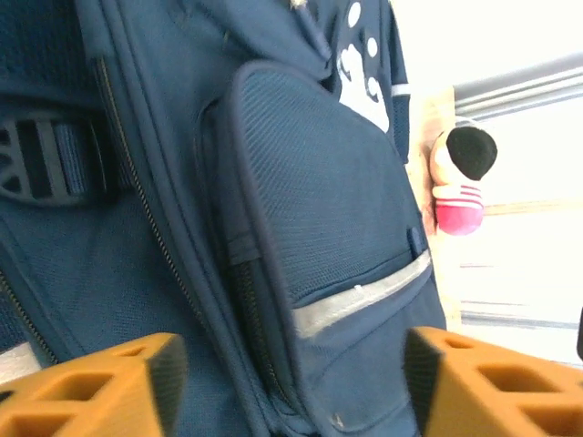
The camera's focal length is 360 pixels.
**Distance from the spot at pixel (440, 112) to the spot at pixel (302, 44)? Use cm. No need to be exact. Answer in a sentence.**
I'd say 59 centimeters.

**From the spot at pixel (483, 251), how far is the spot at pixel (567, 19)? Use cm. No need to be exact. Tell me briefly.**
45 centimeters or so.

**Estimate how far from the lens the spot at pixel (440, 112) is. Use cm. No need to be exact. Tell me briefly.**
69 centimeters or so.

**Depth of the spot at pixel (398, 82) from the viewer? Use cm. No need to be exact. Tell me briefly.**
Maybe 36 centimeters.

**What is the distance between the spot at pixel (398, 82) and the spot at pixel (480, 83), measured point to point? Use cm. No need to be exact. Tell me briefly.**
Looks like 59 centimeters.

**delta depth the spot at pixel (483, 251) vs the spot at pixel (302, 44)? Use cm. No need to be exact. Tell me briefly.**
Around 55 centimeters deeper.

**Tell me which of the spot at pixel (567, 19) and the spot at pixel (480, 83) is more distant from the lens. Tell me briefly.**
The spot at pixel (480, 83).

